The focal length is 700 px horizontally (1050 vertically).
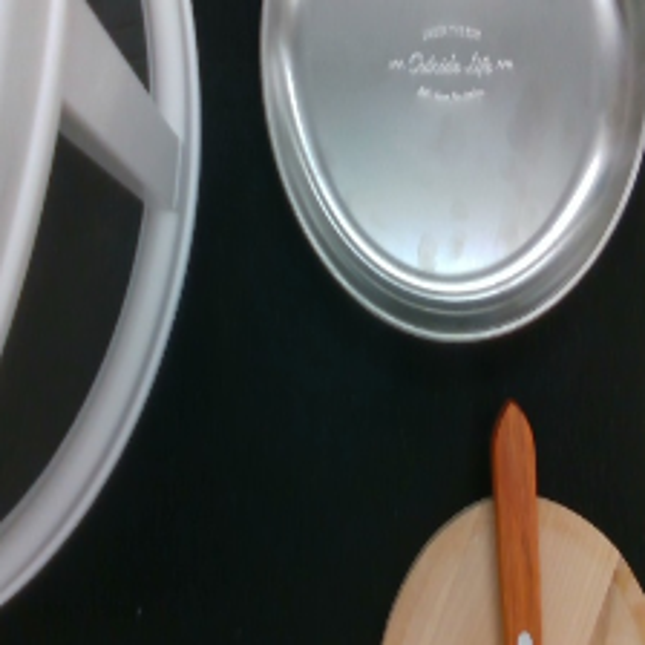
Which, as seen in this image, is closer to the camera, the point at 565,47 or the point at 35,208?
the point at 35,208

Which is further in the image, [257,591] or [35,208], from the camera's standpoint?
[257,591]

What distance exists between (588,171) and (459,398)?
0.087m

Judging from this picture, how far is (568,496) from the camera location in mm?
310

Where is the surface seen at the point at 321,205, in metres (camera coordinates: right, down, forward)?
(-0.005, -0.034, 0.306)

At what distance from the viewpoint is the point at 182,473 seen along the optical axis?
1.015 ft

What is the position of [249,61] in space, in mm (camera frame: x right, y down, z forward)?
(-37, -77, 315)

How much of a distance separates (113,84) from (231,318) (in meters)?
0.124

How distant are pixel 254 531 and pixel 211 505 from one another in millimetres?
20

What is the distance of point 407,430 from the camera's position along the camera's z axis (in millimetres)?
311

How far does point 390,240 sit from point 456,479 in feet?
0.248

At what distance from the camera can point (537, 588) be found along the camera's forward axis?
0.967ft

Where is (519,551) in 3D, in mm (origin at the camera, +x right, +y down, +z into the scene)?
(77, 63, 295)

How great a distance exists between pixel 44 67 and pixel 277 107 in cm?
16.0

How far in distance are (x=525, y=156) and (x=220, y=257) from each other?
0.450 feet

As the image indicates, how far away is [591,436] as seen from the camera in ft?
1.021

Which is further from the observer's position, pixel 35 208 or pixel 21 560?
pixel 21 560

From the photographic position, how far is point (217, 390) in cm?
31.1

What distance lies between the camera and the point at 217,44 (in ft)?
1.033

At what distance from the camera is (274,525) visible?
30.9cm

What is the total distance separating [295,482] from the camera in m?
0.310
